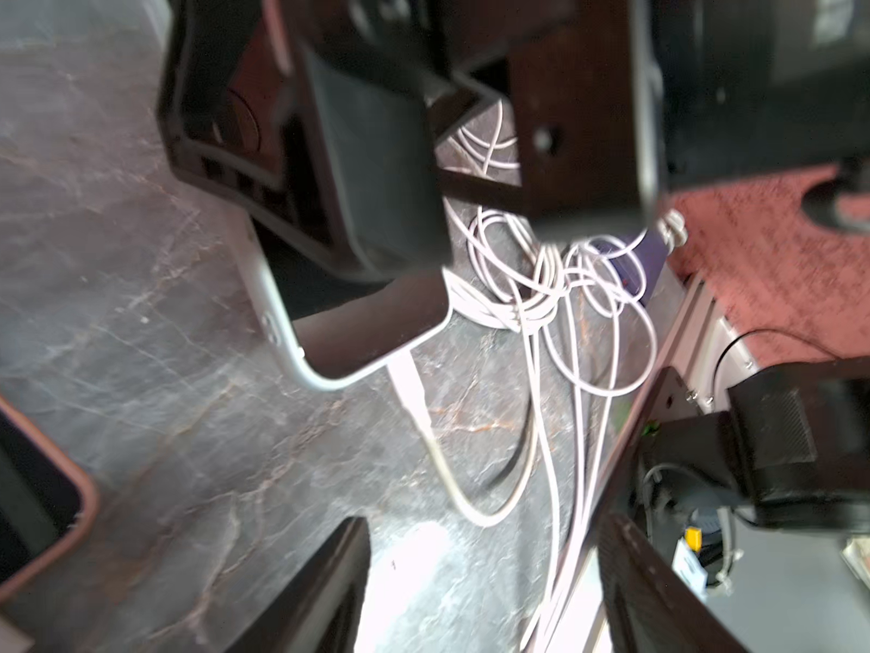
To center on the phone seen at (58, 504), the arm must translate left.
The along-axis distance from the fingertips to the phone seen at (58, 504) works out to 2 cm.
